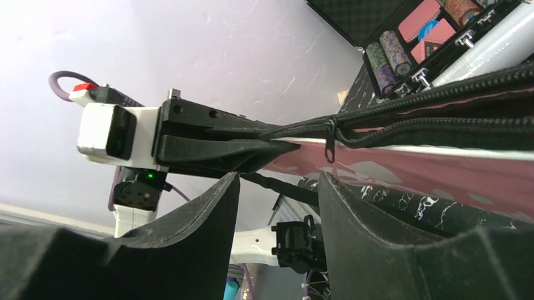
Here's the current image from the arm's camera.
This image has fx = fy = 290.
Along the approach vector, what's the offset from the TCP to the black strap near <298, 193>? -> The black strap near <298, 193>: 116 mm.
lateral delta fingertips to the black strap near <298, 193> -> 23 mm to the right.
